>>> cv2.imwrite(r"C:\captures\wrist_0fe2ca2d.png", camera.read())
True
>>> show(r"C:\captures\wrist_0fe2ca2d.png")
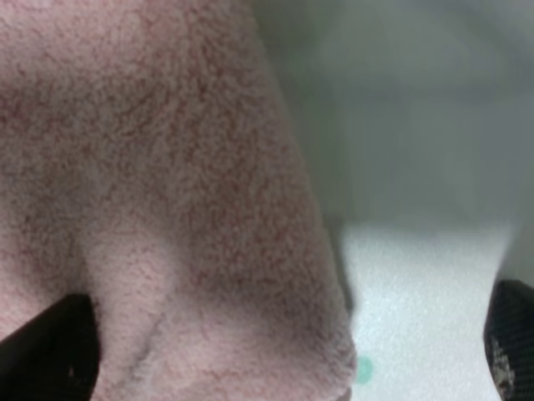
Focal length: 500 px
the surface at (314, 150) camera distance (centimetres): 11.5
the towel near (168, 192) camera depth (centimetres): 10.8
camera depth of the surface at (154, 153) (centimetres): 10.4
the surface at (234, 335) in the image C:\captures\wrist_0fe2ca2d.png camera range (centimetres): 11.6
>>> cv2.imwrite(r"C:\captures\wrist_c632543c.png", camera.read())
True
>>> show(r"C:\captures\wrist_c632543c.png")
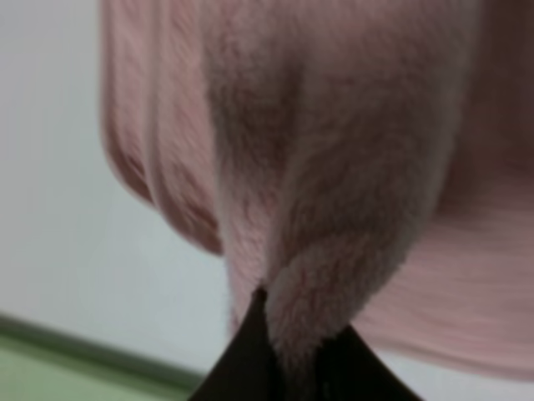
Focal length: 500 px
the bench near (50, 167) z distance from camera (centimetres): 22.3
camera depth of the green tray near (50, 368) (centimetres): 28.7
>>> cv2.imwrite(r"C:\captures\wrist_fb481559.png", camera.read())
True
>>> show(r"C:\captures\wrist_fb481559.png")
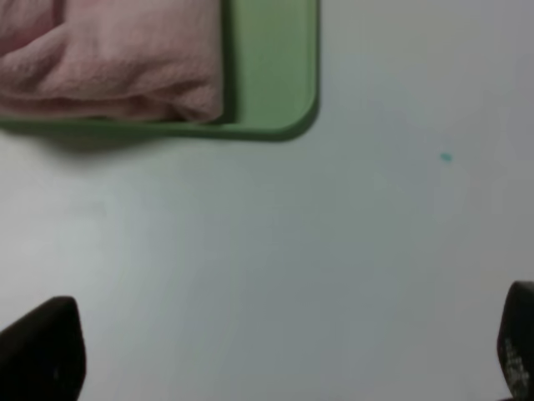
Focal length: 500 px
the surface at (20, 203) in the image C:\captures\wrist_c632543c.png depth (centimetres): 23.9
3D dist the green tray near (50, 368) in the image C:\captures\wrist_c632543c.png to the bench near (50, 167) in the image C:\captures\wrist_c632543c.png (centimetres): 12.8
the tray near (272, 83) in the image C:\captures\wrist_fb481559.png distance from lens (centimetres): 38.3
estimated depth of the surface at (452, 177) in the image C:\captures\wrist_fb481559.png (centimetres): 37.2
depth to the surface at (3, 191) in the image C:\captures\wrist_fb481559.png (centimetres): 35.4
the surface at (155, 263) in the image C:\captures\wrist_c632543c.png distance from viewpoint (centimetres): 23.2
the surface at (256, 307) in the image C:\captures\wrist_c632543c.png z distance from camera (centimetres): 10.9
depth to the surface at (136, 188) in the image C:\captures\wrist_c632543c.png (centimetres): 19.8
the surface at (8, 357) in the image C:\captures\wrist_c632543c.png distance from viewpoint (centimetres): 29.3
